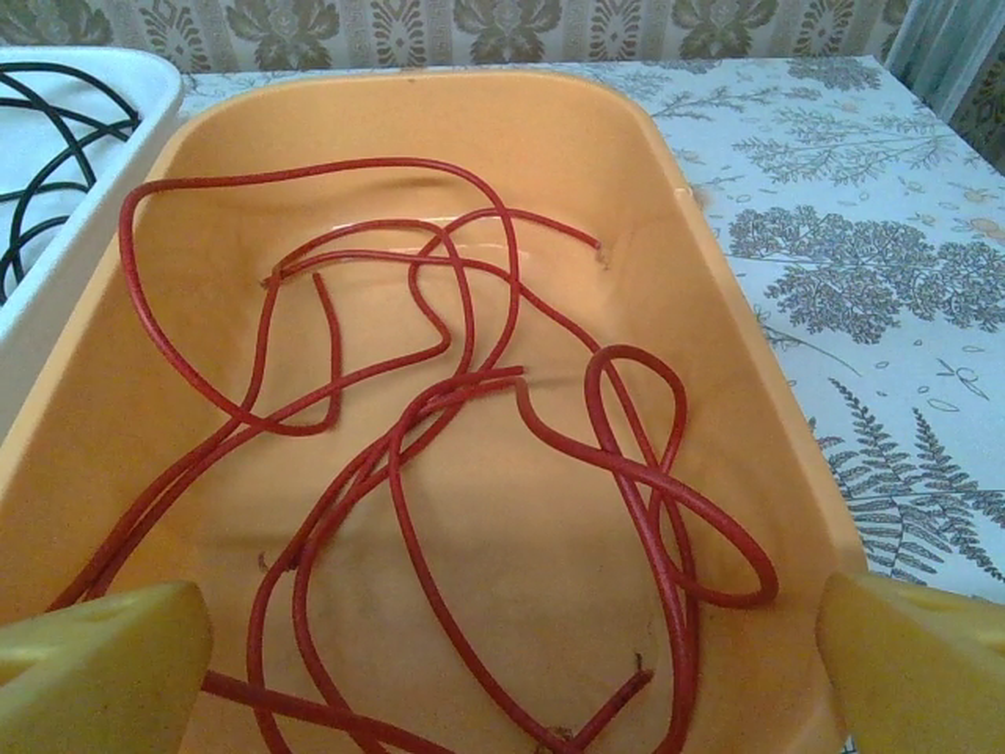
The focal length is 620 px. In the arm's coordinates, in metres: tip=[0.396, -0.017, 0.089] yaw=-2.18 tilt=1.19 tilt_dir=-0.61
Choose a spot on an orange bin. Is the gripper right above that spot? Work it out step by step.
Orange bin: at (536, 556)
Going straight down, the gripper lands at: (515, 725)
Gap right in the image: about 0.007 m
Gap up in the image: about 0.043 m
Image right, in the arm's axes = (cos(yaw), sin(yaw)) = (cos(-2.18), sin(-2.18)) = (-0.572, -0.820)
Image up, in the arm's axes = (-sin(yaw), cos(yaw)) = (0.820, -0.572)
Move = gap right * image right + gap up * image up = 0.007 * (-0.572, -0.820) + 0.043 * (0.820, -0.572) = (0.031, -0.030) m
Target = tip + move = (0.396, -0.017) + (0.031, -0.030) = (0.427, -0.047) m
Distance to move = sqrt(0.031^2 + (-0.030)^2) = 0.043 m
Lined up (within 0.02 m)? 0.043 >= 0.02, so no
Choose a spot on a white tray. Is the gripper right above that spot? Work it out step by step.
White tray: at (65, 258)
Going straight down, the gripper lands at: (515, 725)
Gap right in the image: about -0.116 m
Gap up in the image: about 0.097 m
Image right, in the arm's axes = (cos(yaw), sin(yaw)) = (cos(-2.18), sin(-2.18)) = (-0.572, -0.820)
Image up, in the arm's axes = (-sin(yaw), cos(yaw)) = (0.820, -0.572)
Move = gap right * image right + gap up * image up = -0.116 * (-0.572, -0.820) + 0.097 * (0.820, -0.572) = (0.146, 0.040) m
Target = tip + move = (0.396, -0.017) + (0.146, 0.040) = (0.542, 0.023) m
Distance to move = sqrt(0.146^2 + 0.040^2) = 0.151 m
Lined up (within 0.02 m)? 0.151 >= 0.02, so no
